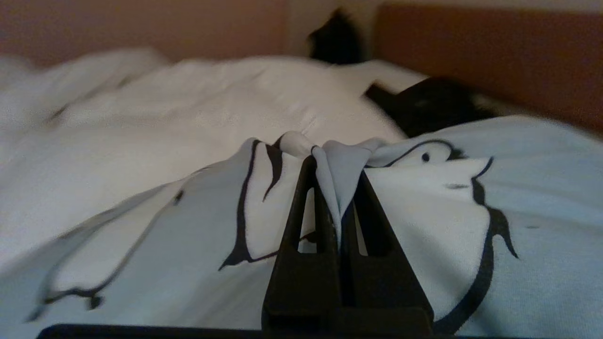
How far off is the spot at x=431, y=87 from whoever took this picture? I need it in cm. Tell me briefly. Its depth is about 127.0 centimeters.
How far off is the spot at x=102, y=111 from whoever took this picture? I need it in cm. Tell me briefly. Its depth is about 99.5 centimeters.
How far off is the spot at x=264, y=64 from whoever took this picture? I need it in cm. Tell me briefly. Its depth is about 109.7 centimeters.
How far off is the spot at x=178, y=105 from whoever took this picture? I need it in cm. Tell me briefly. Its depth is about 105.2 centimeters.
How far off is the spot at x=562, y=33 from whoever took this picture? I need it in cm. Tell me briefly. Its depth is about 92.3 centimeters.
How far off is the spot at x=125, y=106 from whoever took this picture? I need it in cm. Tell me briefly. Its depth is about 104.2 centimeters.
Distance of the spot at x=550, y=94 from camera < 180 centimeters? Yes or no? yes
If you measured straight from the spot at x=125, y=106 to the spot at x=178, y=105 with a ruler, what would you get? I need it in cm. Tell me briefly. My estimate is 17.9 centimeters.
